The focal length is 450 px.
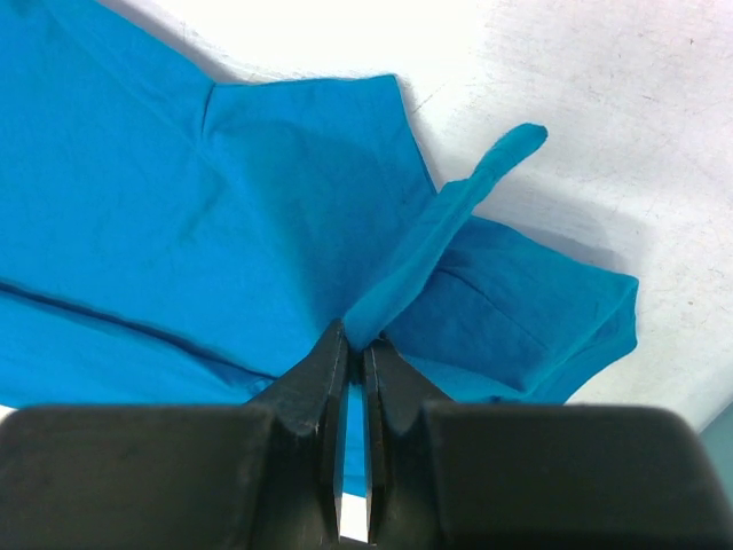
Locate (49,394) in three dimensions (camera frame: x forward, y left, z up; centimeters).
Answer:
(35.2, 24.8, -9.6)

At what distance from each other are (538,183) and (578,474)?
20.9 cm

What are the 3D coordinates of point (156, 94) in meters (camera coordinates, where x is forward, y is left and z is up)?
(0.215, 0.100, 0.086)

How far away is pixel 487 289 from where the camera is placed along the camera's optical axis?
0.763 ft

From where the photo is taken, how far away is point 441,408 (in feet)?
0.112

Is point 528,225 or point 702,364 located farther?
point 702,364

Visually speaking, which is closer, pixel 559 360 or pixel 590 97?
pixel 590 97

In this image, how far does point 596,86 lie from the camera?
193 mm

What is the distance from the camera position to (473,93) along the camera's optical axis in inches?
7.92

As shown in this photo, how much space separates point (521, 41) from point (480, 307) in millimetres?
124

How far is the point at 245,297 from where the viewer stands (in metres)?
0.276

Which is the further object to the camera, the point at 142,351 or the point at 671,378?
the point at 142,351

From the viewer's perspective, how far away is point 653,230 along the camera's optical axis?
0.223m

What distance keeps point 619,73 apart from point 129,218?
0.258 meters

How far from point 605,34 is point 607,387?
20.1 cm

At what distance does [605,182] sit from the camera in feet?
0.701

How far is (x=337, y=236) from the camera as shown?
0.778 feet
